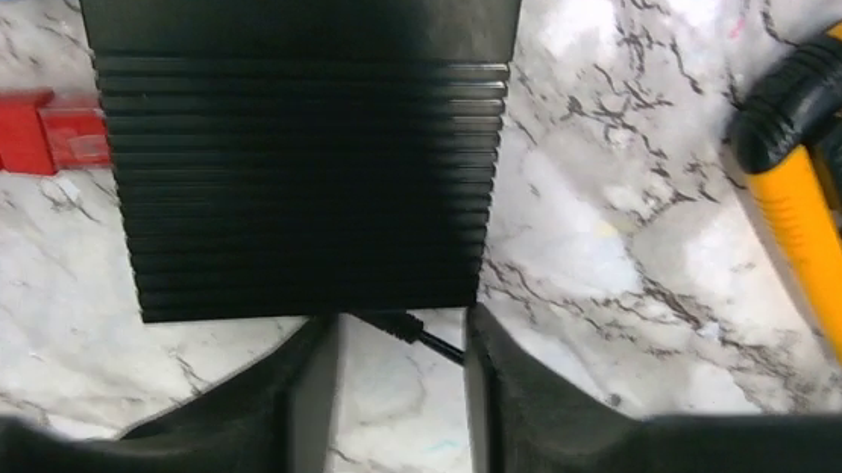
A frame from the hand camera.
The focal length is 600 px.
1. Which direction, left or right, would you tug the red plug to get it farther from the middle of the image?
left
2. If this photo were printed on thin paper and viewed from the front, which side would the red plug be on, right or left?
left
